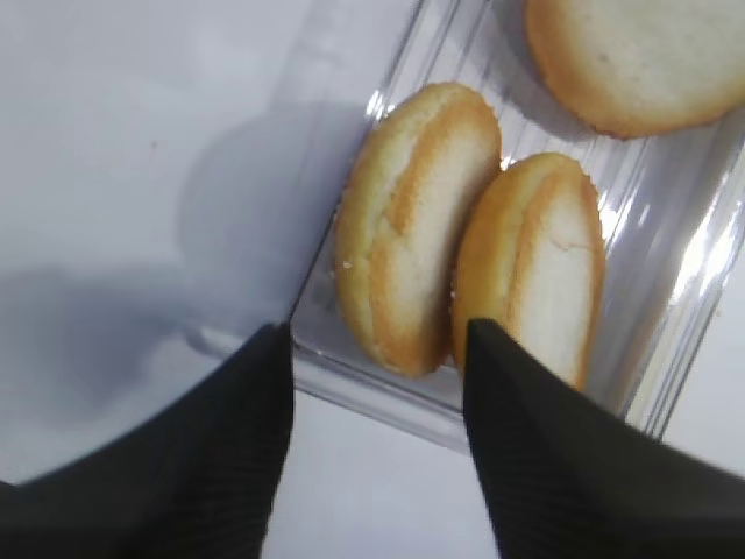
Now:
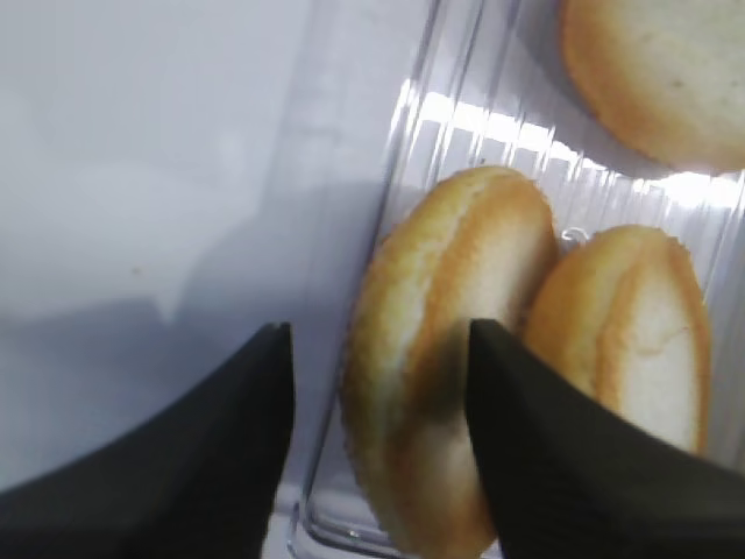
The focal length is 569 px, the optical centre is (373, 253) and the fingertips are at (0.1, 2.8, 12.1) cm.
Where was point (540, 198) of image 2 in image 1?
[495, 124]
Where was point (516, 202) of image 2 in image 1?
[478, 115]
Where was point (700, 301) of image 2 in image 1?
[601, 234]
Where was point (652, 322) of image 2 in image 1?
[563, 226]
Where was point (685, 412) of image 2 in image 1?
[579, 312]
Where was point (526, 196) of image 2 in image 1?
[485, 116]
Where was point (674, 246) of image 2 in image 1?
[586, 182]
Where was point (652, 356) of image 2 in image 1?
[560, 249]
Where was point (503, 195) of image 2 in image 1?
[469, 104]
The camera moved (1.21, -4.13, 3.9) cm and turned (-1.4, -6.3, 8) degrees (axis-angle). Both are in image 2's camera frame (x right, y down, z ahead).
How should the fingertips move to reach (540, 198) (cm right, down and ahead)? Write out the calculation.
In image 1: (495, 124)
Lens distortion: small
Corrected for the turn = (495, 124) rotated by (1.4, 6.3, -8) degrees = (542, 85)
Disparity in y = 85 − 198 = -113 px
Pixels from centre = 85 − 253 = -168 px
Depth = (focal length × move down − pixels from centre × move ahead) / disparity = (569 × (-4.13) − (-168) × 3.9) / (-113) = (-2349.97 − (-655.2)) / (-113) = -1694.77 / (-113) = 15.0 cm
Right of the camera = (x − centre x) × depth / focal length = (540 − 373) × 15.0 / 569 = 4.4 cm
Down from the camera = (y − centre y) × depth / focal length = (198 − 253) × 15.0 / 569 = -1.4 cm
From the fingertips = (right, down, depth) − fingertips = (4.4, -1.4, 15.0) − (0.1, 2.8, 12.1) = (4.3, -4.2, 2.9) cm
Would the fingertips close on that exact spot? no
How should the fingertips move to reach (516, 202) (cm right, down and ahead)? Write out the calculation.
In image 1: (478, 115)
Lens distortion: small
Corrected for the turn = (478, 115) rotated by (1.4, 6.3, -8) degrees = (523, 78)
Disparity in y = 78 − 202 = -124 px
Pixels from centre = 78 − 253 = -175 px
Depth = (focal length × move down − pixels from centre × move ahead) / disparity = (569 × (-4.13) − (-175) × 3.9) / (-124) = (-2349.97 − (-682.5)) / (-124) = -1667.47 / (-124) = 13.4 cm
Right of the camera = (x − centre x) × depth / focal length = (516 − 373) × 13.4 / 569 = 3.4 cm
Down from the camera = (y − centre y) × depth / focal length = (202 − 253) × 13.4 / 569 = -1.2 cm
From the fingertips = (right, down, depth) − fingertips = (3.4, -1.2, 13.4) − (0.1, 2.8, 12.1) = (3.3, -4.0, 1.3) cm
Would the fingertips close on that exact spot? no
